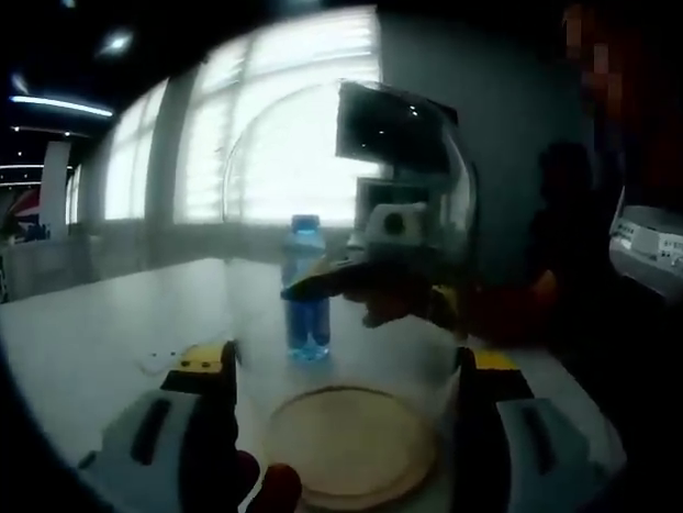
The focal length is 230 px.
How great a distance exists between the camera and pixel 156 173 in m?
1.84

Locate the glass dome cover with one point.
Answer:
(348, 267)

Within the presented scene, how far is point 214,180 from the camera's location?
156.5cm

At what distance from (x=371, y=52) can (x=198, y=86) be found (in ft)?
6.04

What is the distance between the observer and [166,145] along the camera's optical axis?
69.64 inches

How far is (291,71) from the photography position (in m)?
1.30

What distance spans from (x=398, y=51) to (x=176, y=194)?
2208 millimetres

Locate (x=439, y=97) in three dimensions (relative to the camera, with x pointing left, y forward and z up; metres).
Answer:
(-0.568, 1.029, 0.923)

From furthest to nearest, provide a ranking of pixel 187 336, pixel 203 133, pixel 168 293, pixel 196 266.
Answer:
pixel 203 133 → pixel 196 266 → pixel 168 293 → pixel 187 336

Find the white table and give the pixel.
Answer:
(90,333)

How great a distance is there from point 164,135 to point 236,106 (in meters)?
1.22

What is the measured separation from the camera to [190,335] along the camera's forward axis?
1.135ft

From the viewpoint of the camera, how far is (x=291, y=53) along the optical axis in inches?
50.62

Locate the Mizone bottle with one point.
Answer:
[309, 320]

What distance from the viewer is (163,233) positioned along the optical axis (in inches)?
73.10

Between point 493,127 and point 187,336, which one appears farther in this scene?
point 493,127

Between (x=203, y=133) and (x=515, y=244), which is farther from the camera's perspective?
(x=203, y=133)

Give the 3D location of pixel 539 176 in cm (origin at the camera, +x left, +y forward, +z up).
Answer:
(-111.7, 89.2, 44.1)

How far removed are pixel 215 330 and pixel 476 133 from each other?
4.641 ft

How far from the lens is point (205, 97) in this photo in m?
1.56
